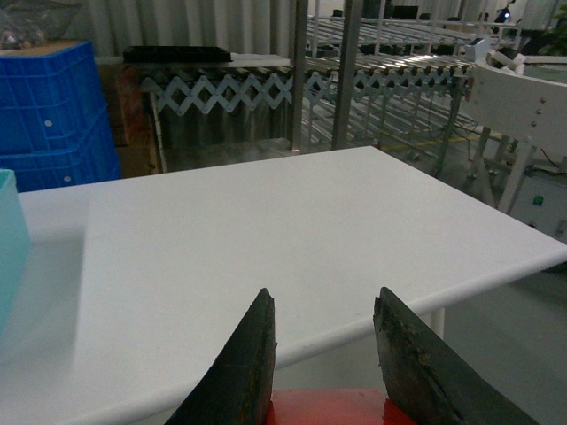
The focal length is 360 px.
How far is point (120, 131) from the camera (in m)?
1.102
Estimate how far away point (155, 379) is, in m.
0.315
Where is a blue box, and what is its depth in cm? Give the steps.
Location: (51, 99)
Endpoints: (47, 54), (54, 149)
Size in the image = √((54 − 47)² + (149 − 54)²) = 95 px
Real size ≈ 15.8 cm
Depth = focal length × real size ÷ size in the image = 360 × 15.8 ÷ 95 = 59.9 cm
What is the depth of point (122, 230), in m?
0.519
